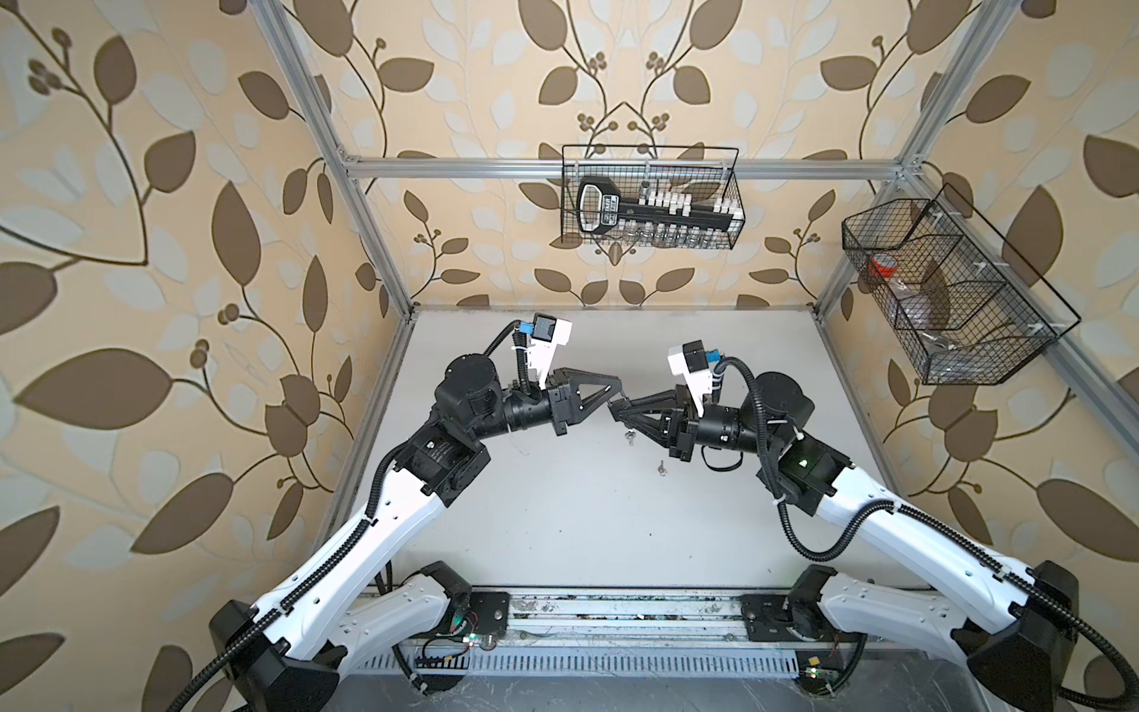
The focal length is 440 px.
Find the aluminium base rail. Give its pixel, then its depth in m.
(639, 633), 0.744 m
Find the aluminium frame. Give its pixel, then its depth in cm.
(399, 339), 123.1 cm
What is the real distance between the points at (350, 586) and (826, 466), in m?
0.53
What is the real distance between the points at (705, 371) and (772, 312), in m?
0.80
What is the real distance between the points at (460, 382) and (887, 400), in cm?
98.5
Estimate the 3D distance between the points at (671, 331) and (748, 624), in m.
0.70
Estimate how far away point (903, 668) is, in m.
0.70
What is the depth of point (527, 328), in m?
0.54
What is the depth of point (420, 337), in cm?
118.8
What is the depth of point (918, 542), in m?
0.45
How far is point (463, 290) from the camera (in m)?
1.22
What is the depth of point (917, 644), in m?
0.52
